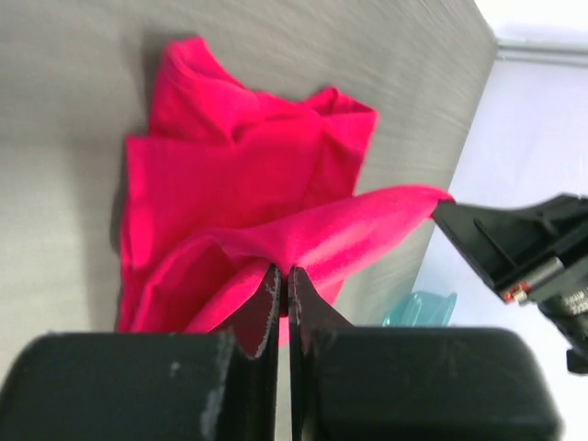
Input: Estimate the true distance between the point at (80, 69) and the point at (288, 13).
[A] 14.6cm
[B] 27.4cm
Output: A
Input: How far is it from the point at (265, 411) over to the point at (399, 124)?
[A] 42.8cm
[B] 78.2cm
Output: A
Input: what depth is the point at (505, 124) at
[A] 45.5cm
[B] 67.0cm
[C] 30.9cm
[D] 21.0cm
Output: B
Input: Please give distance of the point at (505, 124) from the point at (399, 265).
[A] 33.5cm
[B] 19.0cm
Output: A
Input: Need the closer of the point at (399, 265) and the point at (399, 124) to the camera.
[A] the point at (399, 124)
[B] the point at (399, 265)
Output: A
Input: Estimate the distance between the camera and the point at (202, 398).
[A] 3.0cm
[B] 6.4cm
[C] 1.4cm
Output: A
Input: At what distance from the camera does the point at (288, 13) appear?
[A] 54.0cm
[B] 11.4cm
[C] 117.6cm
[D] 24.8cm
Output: D
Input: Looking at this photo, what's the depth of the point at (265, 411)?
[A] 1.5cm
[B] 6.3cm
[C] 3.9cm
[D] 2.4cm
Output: B
